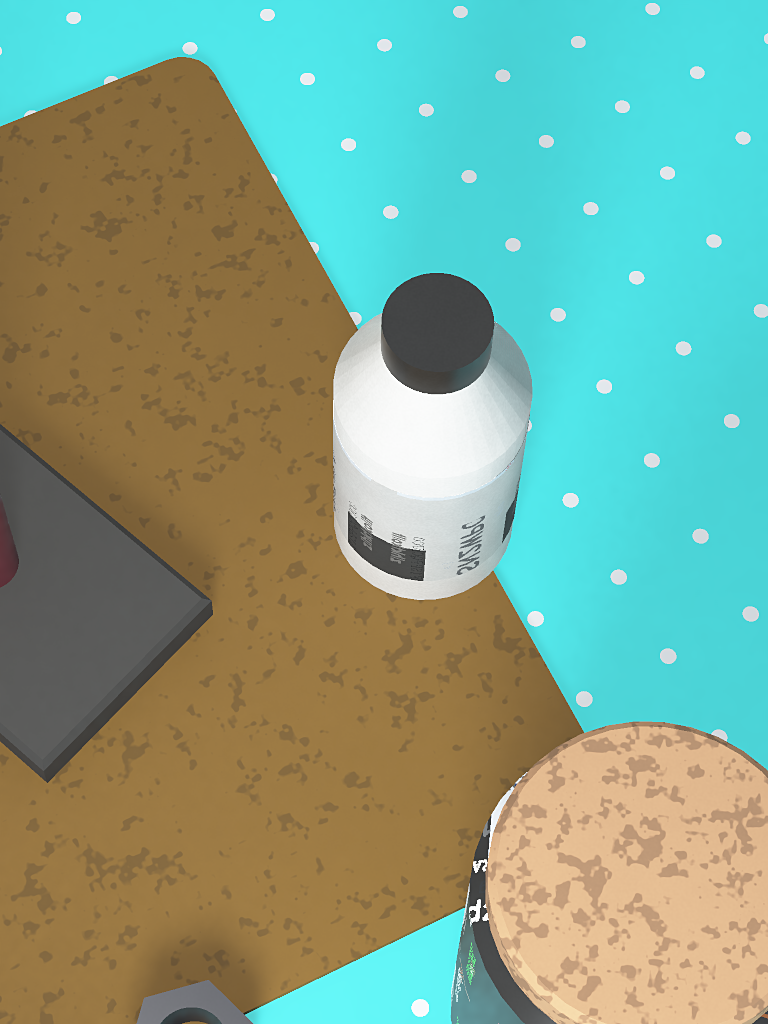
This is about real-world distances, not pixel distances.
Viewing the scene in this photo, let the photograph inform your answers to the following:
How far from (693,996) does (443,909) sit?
157mm

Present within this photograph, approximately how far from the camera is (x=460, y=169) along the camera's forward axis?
2.743ft

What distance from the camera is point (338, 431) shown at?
705 millimetres

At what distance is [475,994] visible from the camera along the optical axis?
2.083 feet

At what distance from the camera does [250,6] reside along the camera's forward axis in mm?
862

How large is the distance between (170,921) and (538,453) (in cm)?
18.8

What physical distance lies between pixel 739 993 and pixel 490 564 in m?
0.213

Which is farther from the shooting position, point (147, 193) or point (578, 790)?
point (147, 193)

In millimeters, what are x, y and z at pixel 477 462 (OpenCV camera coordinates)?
(26, -14, 689)

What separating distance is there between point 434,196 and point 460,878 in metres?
0.234

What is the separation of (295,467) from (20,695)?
11.5cm

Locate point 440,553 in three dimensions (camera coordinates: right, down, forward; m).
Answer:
(0.017, 0.012, 0.737)

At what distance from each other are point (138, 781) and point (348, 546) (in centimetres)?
9.5

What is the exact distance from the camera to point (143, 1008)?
27.46 inches

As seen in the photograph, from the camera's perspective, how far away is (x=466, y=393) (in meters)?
0.676

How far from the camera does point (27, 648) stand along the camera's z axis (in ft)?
2.440

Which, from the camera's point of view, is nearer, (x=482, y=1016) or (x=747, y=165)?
(x=482, y=1016)

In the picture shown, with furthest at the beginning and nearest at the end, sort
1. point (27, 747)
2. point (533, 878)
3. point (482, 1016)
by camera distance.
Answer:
1. point (27, 747)
2. point (482, 1016)
3. point (533, 878)

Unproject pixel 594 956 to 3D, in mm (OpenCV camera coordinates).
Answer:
(49, 104, 585)

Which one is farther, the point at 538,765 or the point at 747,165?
the point at 747,165

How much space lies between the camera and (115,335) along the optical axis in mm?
805

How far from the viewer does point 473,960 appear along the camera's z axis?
2.032 ft

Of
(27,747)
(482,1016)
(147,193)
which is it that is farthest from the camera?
(147,193)
